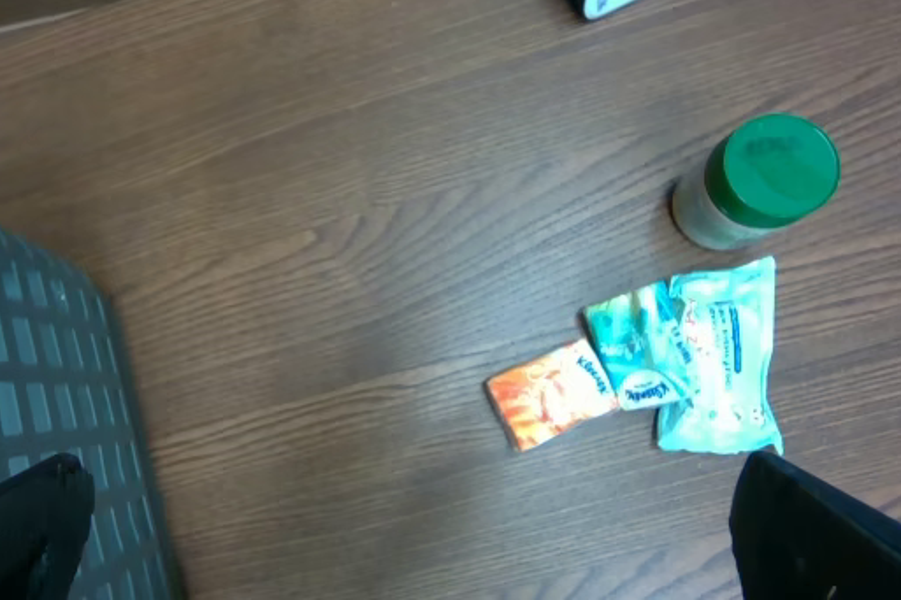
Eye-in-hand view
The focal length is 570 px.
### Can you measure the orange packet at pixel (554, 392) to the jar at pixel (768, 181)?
About 17.9 centimetres, straight-line.

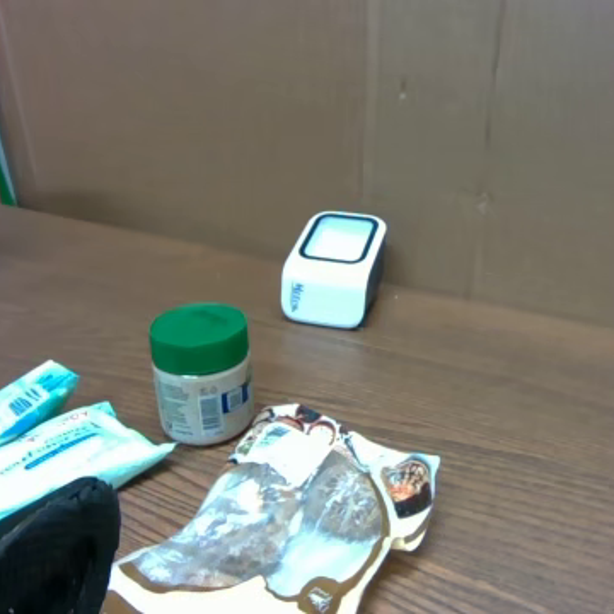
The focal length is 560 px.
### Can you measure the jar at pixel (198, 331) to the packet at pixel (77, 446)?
About 10.1 centimetres, straight-line.

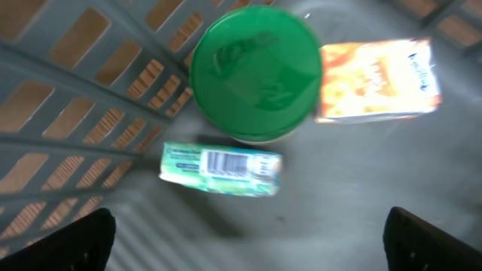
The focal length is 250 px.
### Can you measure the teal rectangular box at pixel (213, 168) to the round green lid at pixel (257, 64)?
About 7.2 centimetres, straight-line.

